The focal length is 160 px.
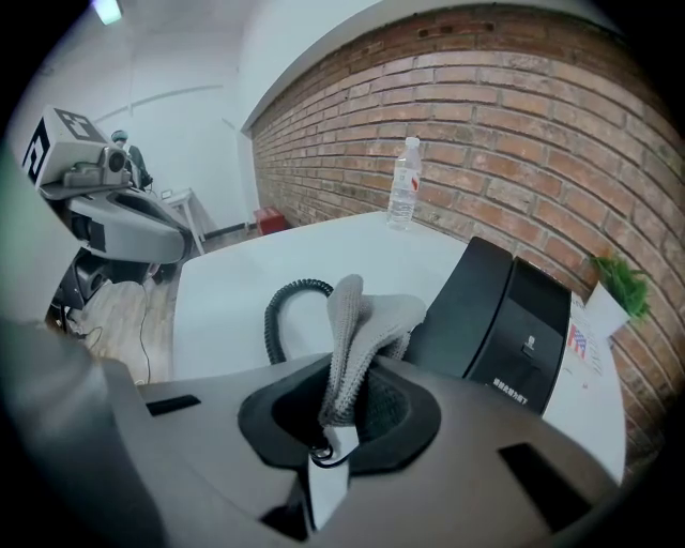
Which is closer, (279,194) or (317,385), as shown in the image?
(317,385)

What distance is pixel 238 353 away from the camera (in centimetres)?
13.7

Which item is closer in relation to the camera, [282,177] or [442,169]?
[442,169]

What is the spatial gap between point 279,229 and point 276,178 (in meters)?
0.520

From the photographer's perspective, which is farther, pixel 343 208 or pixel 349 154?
pixel 343 208

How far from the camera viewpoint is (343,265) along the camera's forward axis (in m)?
0.268

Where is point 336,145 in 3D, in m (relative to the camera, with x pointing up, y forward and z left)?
(0.576, 0.614, 0.038)

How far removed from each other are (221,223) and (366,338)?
280.3 cm

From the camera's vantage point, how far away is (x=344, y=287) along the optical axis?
0.432ft

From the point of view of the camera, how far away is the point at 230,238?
6.671ft

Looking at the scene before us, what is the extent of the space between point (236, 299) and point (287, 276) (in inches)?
3.15

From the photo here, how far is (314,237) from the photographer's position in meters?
0.352

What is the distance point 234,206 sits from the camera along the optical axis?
6.615ft

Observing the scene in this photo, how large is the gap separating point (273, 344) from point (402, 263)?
24.1 centimetres

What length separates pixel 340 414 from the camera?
0.071 m

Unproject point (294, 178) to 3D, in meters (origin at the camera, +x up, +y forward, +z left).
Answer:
(0.668, 1.012, 0.351)

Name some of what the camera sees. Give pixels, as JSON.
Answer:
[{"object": "grey knitted cloth", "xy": [362, 316]}]

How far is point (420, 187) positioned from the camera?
0.430 metres
